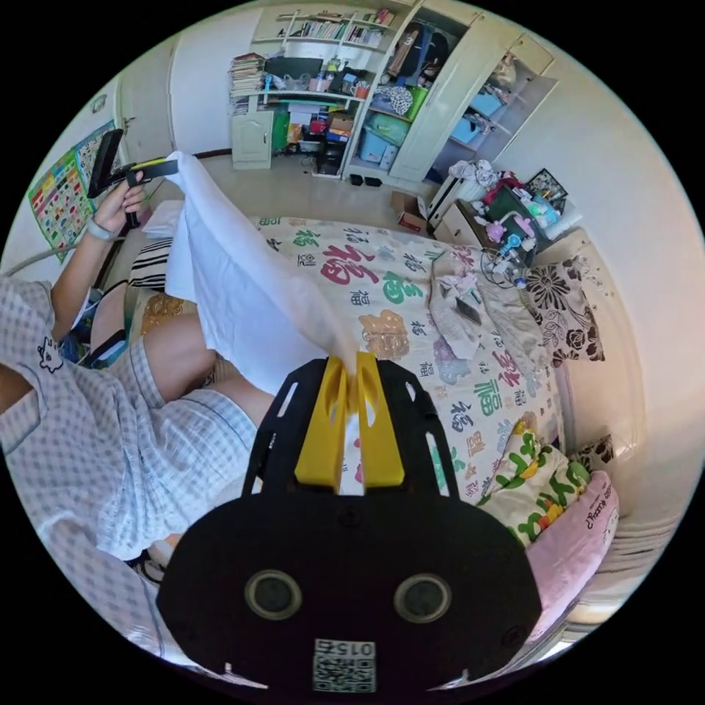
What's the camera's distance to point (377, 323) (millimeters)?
~670 mm
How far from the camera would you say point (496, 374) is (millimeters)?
~754 mm
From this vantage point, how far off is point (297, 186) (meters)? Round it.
~1.46 m
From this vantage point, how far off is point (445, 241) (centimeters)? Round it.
~137 cm
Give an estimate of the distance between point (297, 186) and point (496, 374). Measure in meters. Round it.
~2.09 m
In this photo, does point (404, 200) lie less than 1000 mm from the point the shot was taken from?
nope
